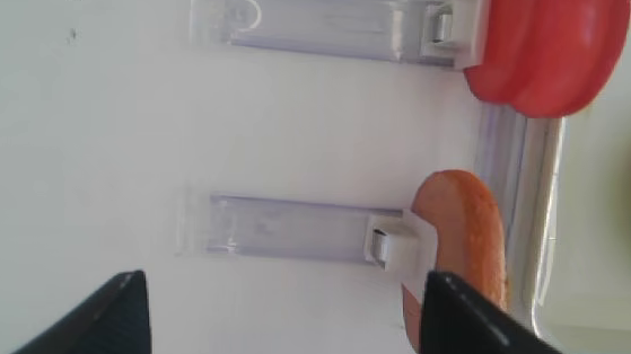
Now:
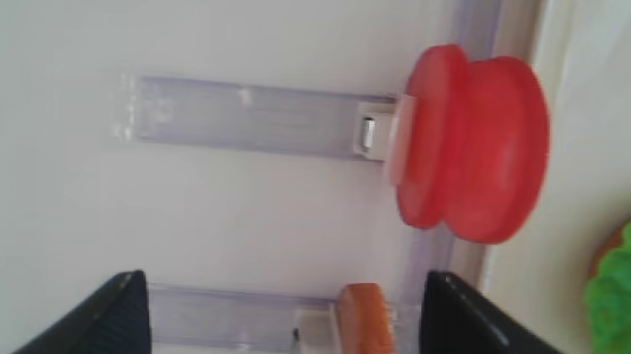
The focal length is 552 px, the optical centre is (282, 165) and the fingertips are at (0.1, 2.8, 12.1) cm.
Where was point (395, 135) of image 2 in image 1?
[478, 17]
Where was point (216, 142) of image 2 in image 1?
[294, 47]
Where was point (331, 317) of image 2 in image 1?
[407, 217]
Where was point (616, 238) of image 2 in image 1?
out of view
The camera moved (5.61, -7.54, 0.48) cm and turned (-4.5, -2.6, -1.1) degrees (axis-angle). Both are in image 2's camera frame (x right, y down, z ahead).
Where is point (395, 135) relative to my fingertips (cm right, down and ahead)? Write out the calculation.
Same point in image 1: (478, 17)
Lens distortion: small
With the camera's turn undone = (478, 17) rotated by (4.5, 2.6, 1.1) degrees = (515, -29)
Disparity in y = -29 − 135 = -164 px
Pixels from centre = -29 − 165 = -194 px
Depth = (focal length × move down − pixels from centre × move ahead) / disparity = (552 × (-7.54) − (-194) × 0.48) / (-164) = (-4162.08 − (-93.12)) / (-164) = -4068.96 / (-164) = 24.8 cm
Right of the camera = (x − centre x) × depth / focal length = (395 − 282) × 24.8 / 552 = 5.1 cm
Down from the camera = (y − centre y) × depth / focal length = (135 − 165) × 24.8 / 552 = -1.3 cm
Offset = (right, down, depth) − fingertips = (5.1, -1.3, 24.8) − (0.1, 2.8, 12.1) = (5.0, -4.1, 12.7) cm
Between the fingers? no
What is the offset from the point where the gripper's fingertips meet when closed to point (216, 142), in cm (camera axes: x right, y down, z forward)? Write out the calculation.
Same point in image 1: (294, 47)
Lens distortion: small
With the camera's turn undone = (294, 47) rotated by (4.5, 2.6, 1.1) degrees = (322, 1)
Disparity in y = 1 − 142 = -141 px
Pixels from centre = 1 − 165 = -164 px
Depth = (focal length × move down − pixels from centre × move ahead) / disparity = (552 × (-7.54) − (-164) × 0.48) / (-141) = (-4162.08 − (-78.72)) / (-141) = -4083.36 / (-141) = 29.0 cm
Right of the camera = (x − centre x) × depth / focal length = (216 − 282) × 29.0 / 552 = -3.5 cm
Down from the camera = (y − centre y) × depth / focal length = (142 − 165) × 29.0 / 552 = -1.2 cm
Offset = (right, down, depth) − fingertips = (-3.5, -1.2, 29.0) − (0.1, 2.8, 12.1) = (-3.6, -4.0, 16.9) cm
Between the fingers? no
